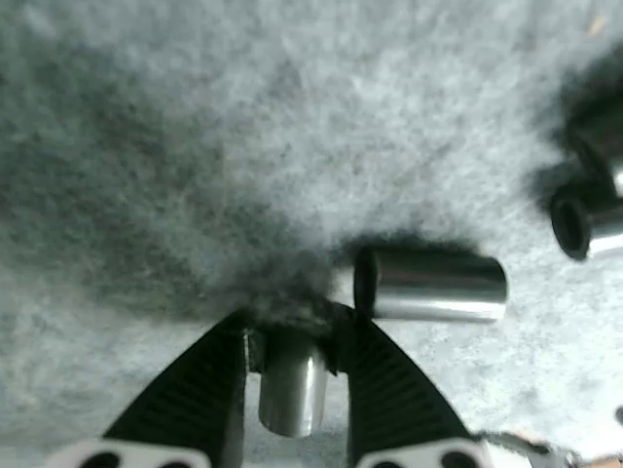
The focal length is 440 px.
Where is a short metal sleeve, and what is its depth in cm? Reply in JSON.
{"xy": [289, 391], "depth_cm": 11.0}
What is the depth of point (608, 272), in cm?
12.8
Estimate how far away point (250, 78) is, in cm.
7.7
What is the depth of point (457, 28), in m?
0.075
